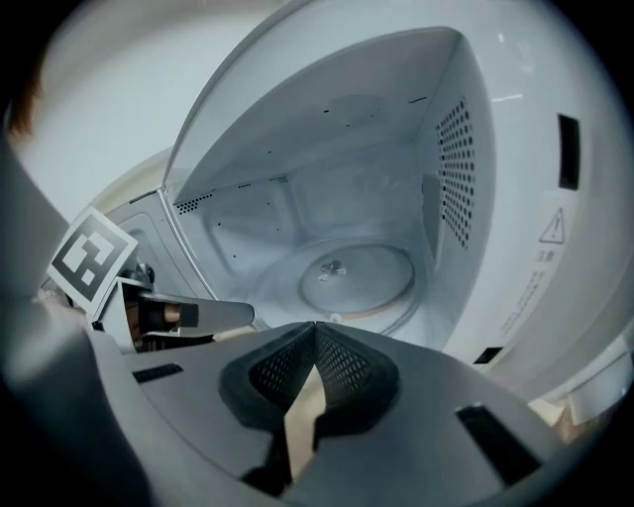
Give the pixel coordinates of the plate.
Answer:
(357, 278)

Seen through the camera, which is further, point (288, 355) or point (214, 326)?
point (214, 326)

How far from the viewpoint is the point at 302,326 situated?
3.76 inches

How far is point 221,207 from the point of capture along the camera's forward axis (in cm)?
22.5

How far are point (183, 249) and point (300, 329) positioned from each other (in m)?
0.210

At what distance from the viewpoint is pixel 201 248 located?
200 mm

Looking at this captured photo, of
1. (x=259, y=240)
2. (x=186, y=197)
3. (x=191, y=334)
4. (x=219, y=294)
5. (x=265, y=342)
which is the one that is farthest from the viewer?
(x=259, y=240)

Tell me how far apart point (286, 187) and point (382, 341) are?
1.191ft

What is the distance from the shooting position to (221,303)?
4.85 inches

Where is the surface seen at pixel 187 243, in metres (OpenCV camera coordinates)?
(-0.193, -0.008, 0.179)

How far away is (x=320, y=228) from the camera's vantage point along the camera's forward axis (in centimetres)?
37.9

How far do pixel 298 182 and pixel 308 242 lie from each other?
15.2 cm

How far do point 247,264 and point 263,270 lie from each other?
0.039 metres

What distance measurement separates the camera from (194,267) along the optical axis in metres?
0.190

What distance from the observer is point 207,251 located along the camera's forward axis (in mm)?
209

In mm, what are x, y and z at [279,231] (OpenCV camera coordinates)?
(-92, -41, 351)

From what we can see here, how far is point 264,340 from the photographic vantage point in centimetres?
7.3

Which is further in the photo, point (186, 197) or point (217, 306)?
point (186, 197)
